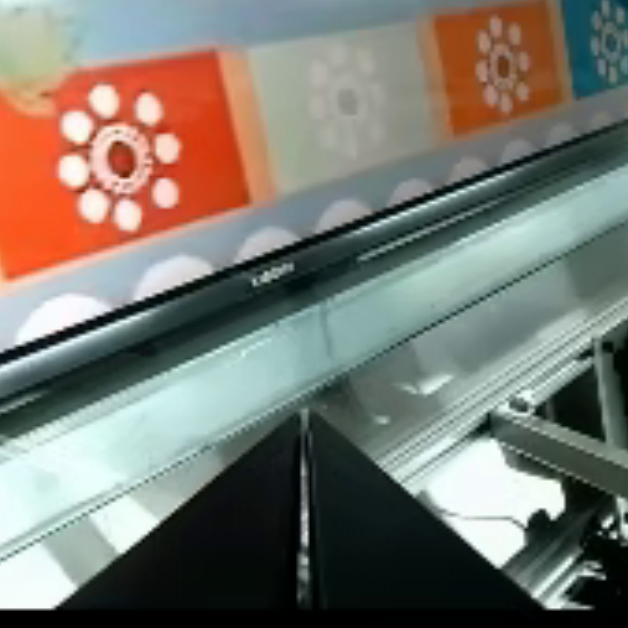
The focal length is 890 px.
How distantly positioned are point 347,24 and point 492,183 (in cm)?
15.5

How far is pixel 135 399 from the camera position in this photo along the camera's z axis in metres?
0.382

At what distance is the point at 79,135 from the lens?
38.1cm

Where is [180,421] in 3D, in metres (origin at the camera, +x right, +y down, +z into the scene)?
(-0.060, 0.048, 0.399)

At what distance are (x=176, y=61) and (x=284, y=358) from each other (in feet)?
0.494

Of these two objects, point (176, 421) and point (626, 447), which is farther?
point (626, 447)

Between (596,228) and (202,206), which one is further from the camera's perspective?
(596,228)

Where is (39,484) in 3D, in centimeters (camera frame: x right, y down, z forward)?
(-10.9, 6.8, 35.3)

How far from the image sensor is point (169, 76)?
41.0 cm

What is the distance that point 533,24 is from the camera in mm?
611

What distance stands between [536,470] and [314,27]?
31.1 centimetres

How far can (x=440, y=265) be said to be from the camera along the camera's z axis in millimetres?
526

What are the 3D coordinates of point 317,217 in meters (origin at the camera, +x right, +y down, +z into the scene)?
(0.002, -0.052, 0.479)

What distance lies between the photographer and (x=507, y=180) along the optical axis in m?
0.595

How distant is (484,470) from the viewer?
1.780 feet

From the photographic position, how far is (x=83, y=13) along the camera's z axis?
380mm

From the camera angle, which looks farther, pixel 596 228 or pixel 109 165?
pixel 596 228

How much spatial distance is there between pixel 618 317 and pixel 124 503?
40.2cm

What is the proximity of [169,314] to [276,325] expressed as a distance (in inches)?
2.21

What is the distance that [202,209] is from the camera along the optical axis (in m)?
0.427

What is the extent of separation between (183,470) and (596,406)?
34.2 cm
